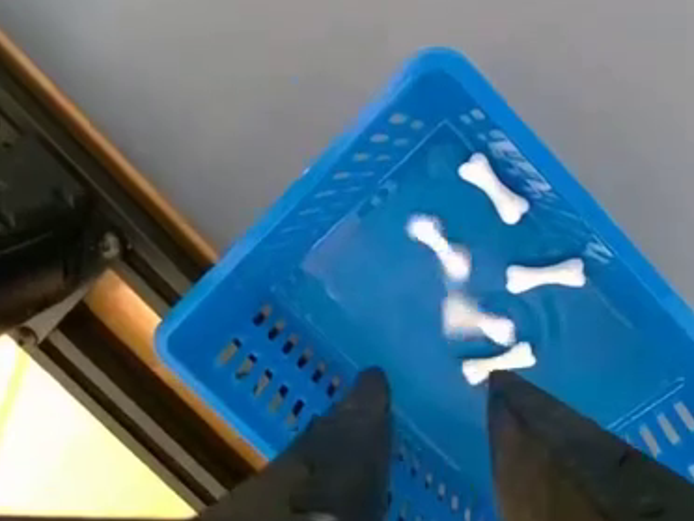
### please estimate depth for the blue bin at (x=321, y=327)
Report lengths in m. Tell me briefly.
Roughly 0.222 m from the viewpoint.

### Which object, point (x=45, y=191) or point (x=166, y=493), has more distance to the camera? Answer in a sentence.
That would be point (x=166, y=493).

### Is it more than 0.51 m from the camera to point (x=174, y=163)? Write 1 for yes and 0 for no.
0

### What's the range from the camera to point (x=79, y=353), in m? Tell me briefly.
About 0.226 m.

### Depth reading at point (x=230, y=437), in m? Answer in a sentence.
It's roughly 0.235 m from the lens.

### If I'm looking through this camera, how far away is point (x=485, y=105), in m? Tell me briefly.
Depth: 0.135 m.

